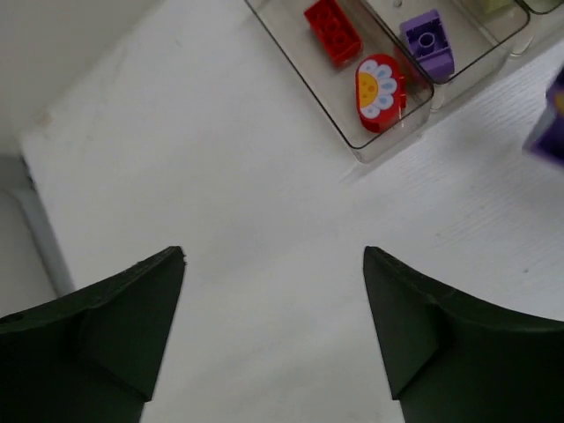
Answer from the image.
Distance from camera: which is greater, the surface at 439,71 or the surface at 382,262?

the surface at 439,71

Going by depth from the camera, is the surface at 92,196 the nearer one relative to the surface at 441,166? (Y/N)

N

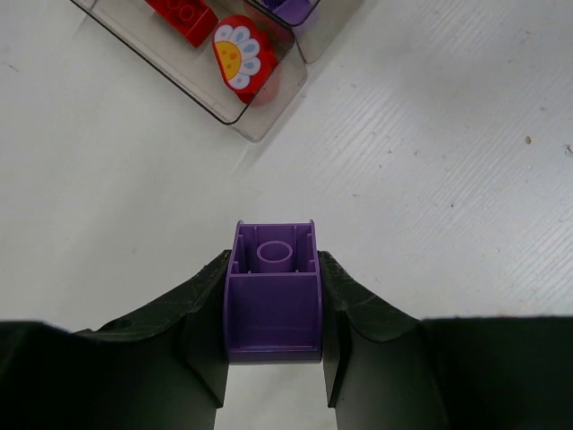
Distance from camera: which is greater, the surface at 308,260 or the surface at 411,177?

the surface at 411,177

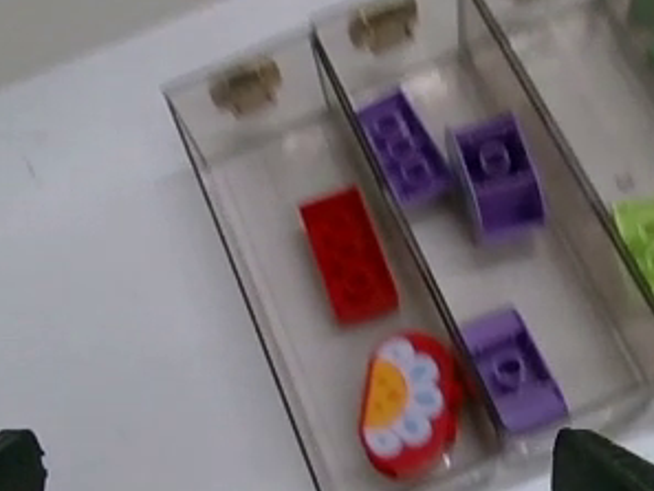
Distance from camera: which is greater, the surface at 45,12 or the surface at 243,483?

the surface at 45,12

